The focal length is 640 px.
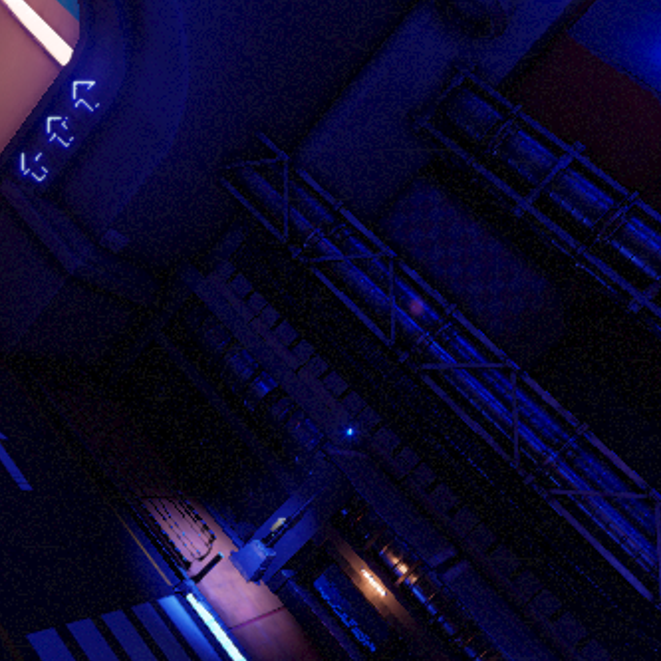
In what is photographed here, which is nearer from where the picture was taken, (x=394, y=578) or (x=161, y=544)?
(x=161, y=544)

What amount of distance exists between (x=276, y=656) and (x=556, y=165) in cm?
1791

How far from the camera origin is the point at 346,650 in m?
18.8

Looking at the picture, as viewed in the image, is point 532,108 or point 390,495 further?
point 532,108

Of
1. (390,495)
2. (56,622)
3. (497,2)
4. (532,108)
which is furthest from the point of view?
(532,108)

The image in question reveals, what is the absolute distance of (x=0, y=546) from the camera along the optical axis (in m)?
13.4

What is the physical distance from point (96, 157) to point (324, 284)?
8217 millimetres

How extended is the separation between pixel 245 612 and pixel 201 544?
2677 millimetres

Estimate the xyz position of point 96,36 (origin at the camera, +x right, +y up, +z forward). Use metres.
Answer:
(-7.35, 8.92, 22.14)

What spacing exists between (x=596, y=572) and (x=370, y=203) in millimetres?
15366

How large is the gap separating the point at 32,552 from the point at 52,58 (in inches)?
710

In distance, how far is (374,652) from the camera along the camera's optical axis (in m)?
18.9

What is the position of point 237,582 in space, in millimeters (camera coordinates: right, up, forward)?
(-2913, -7972, 18858)

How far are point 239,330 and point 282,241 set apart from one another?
3.66 meters

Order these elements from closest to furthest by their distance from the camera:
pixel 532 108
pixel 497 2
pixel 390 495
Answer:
pixel 390 495 → pixel 497 2 → pixel 532 108

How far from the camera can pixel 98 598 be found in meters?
14.1

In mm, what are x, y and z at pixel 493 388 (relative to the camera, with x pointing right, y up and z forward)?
(4828, -1845, 18635)

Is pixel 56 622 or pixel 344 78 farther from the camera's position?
pixel 344 78

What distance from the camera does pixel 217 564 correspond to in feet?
62.1

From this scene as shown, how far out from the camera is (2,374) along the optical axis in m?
19.9

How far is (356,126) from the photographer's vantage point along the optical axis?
79.5ft

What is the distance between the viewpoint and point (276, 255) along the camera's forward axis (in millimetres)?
22887

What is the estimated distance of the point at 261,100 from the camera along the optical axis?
21960mm
